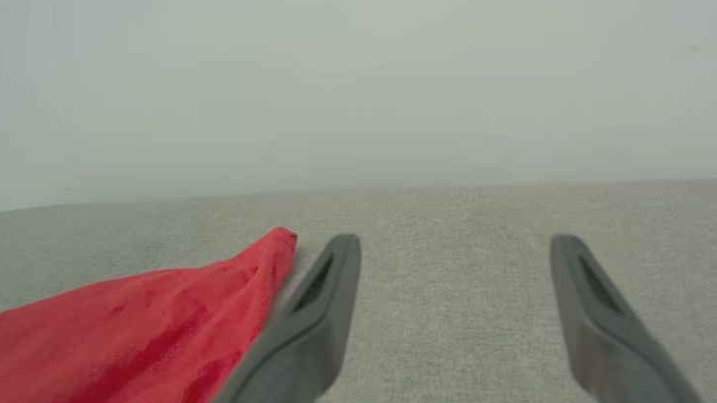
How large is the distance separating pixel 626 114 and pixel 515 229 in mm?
280

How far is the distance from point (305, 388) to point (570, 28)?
54.0cm

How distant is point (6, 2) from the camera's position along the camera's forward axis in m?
0.692

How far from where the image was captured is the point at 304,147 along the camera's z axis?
688 mm

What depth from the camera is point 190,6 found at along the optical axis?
2.041ft

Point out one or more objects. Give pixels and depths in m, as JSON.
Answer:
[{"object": "garment", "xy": [66, 382], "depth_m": 0.297}]

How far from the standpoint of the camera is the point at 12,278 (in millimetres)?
488

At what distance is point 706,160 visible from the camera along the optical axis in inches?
21.05

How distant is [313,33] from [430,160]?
0.212 metres

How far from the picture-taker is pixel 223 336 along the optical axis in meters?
0.324

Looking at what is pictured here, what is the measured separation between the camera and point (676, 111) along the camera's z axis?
1.694 ft

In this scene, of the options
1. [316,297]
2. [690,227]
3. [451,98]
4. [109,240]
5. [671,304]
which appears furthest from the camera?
[451,98]

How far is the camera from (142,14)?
2.118ft

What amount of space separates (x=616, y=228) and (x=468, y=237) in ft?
0.387

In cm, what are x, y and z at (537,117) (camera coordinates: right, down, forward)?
(22.0, -10.6, 57.0)

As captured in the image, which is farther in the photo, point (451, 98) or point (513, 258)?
point (451, 98)

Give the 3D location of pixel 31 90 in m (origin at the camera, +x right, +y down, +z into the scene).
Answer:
(-0.458, -0.156, 0.765)

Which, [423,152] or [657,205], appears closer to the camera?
[657,205]
